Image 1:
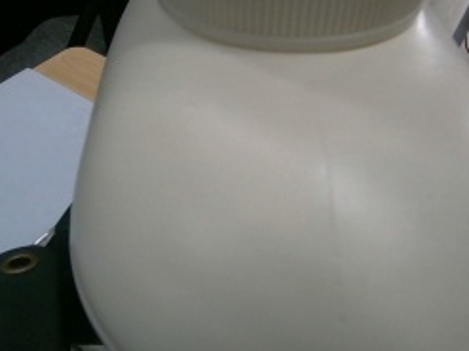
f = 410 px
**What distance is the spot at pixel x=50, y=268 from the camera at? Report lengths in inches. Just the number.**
3.0

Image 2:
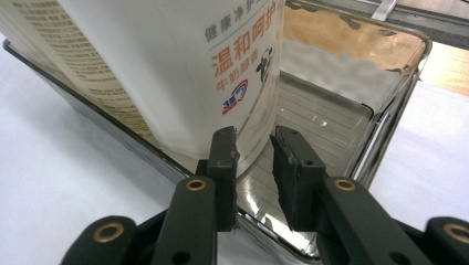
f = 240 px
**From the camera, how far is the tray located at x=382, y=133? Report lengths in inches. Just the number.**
4.7

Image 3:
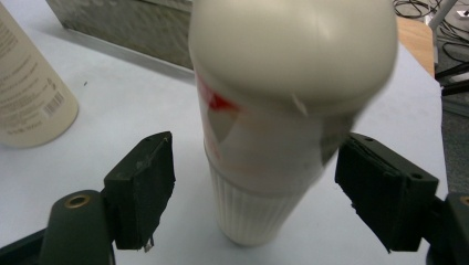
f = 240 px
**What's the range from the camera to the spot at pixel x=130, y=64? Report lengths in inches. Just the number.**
12.1

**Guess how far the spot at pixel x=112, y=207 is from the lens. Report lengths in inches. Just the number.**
2.6

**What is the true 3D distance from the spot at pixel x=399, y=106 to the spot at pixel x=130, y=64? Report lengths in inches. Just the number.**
12.9

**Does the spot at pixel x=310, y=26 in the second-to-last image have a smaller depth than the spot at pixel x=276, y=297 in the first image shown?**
Nope.

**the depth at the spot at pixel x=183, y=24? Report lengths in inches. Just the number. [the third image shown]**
9.6

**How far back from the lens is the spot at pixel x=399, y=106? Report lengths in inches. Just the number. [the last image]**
10.6

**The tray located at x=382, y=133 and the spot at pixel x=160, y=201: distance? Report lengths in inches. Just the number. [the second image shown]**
6.1

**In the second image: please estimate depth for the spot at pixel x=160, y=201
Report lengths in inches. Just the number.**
7.3

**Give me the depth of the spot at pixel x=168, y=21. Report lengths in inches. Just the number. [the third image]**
9.8

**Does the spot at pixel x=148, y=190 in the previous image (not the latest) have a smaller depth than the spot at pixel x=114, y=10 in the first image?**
Yep.

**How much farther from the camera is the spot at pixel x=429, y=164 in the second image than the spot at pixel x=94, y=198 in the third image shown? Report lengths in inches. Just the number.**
4.6

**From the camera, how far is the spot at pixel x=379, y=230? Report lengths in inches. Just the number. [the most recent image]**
2.9

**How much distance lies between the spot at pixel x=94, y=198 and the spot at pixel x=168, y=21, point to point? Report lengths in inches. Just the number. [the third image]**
9.1

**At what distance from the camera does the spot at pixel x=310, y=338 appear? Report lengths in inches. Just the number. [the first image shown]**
2.3

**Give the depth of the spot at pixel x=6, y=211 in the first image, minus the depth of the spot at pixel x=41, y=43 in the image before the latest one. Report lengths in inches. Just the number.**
10.1

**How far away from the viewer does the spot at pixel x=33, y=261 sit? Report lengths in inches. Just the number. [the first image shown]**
3.1

